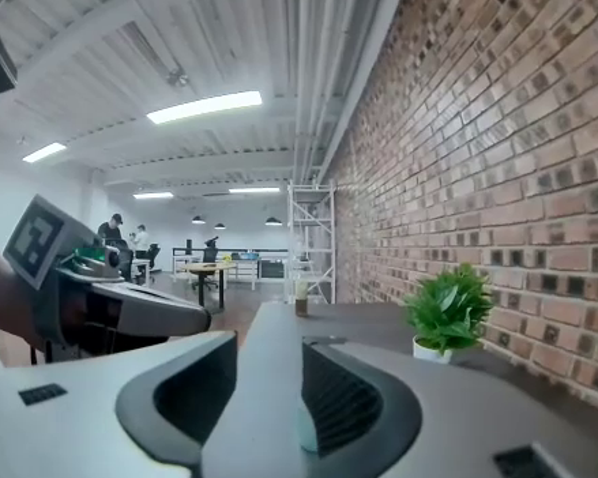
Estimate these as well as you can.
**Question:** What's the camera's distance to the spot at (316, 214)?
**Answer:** Maybe 374 centimetres.

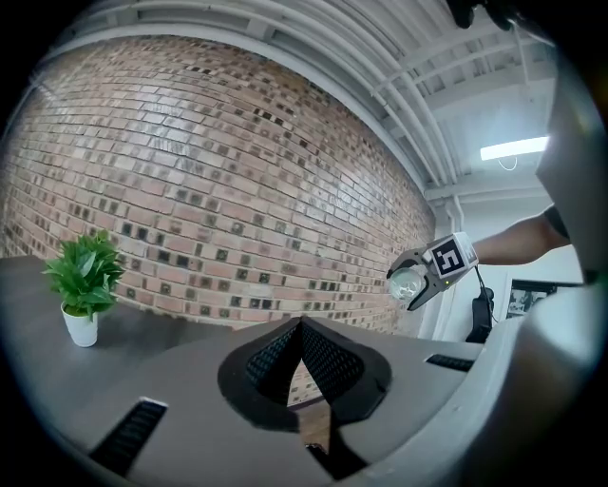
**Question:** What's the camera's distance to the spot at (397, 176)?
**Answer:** Maybe 125 centimetres.

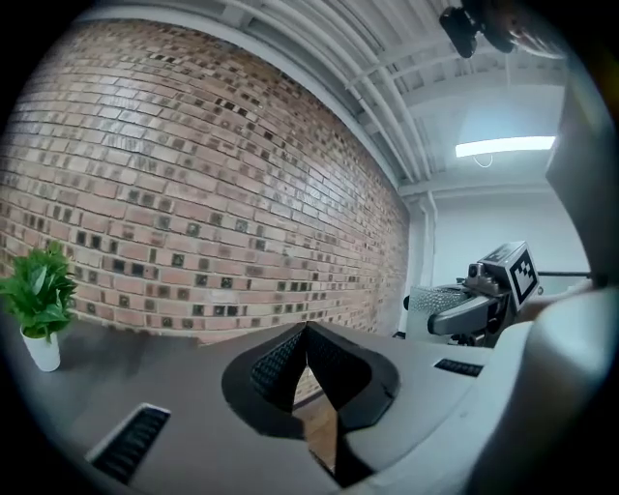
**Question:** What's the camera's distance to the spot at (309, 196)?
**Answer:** Maybe 81 centimetres.

